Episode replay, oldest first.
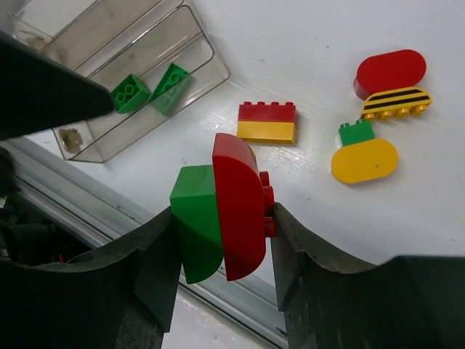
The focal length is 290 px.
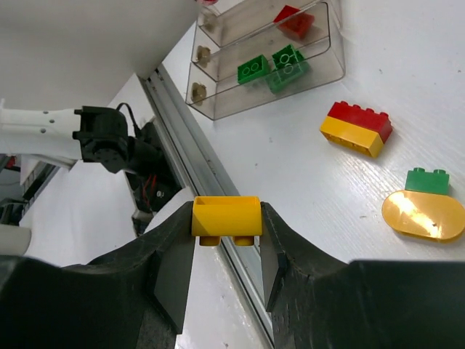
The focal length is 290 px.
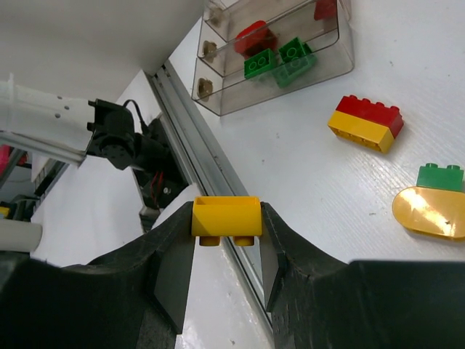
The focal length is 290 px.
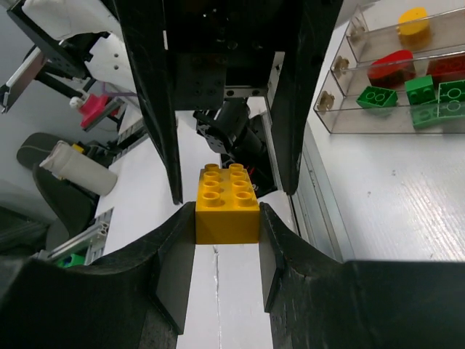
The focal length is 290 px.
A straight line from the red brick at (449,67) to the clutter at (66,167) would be 85.3 cm long.
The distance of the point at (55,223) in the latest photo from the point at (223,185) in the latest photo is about 268.2 cm.
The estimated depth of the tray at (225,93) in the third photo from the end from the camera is 41.2 cm.
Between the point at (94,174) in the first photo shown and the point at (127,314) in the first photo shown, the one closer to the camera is the point at (127,314) in the first photo shown.
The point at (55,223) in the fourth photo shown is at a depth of 233.8 cm.
